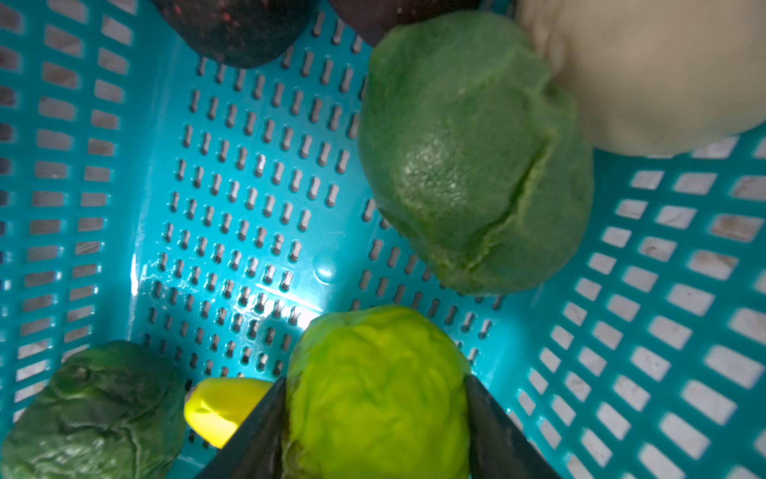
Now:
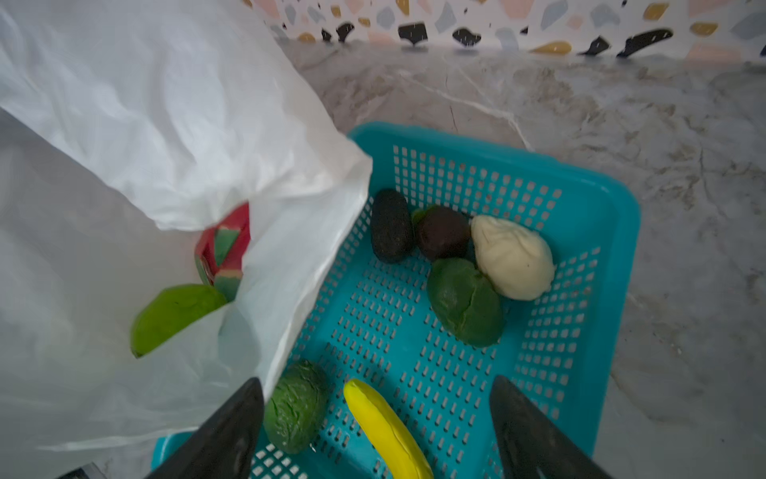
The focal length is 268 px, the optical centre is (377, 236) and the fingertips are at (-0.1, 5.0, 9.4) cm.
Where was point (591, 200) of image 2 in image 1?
out of view
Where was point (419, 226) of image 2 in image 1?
out of view
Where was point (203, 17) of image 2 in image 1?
out of view
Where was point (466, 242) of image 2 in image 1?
out of view
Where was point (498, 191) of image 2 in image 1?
out of view
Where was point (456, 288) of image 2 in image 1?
[468, 143]
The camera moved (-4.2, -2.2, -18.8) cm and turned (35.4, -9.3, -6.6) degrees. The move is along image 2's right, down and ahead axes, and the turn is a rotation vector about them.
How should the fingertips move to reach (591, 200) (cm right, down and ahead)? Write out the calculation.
Match in image 1: out of view, so can't triangulate
Depth by eye: about 21.6 cm
Right of the camera: about 17.3 cm
Down from the camera: about -2.7 cm
From the fingertips = (right, down, depth) - fingertips = (17.3, -2.7, 21.6) - (-0.1, 5.0, 9.4) = (17.4, -7.7, 12.2) cm
Between the fingers? no
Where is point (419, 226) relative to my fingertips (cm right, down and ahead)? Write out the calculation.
Match in image 1: out of view, so can't triangulate
Depth by eye: about 29.7 cm
Right of the camera = (x - centre x) * depth / focal length = (419 - 377) * 29.7 / 268 = 4.7 cm
Down from the camera = (y - centre y) * depth / focal length = (226 - 236) * 29.7 / 268 = -1.1 cm
From the fingertips = (right, down, depth) - fingertips = (4.7, -1.1, 29.7) - (-0.1, 5.0, 9.4) = (4.8, -6.1, 20.3) cm
Between the fingers? no
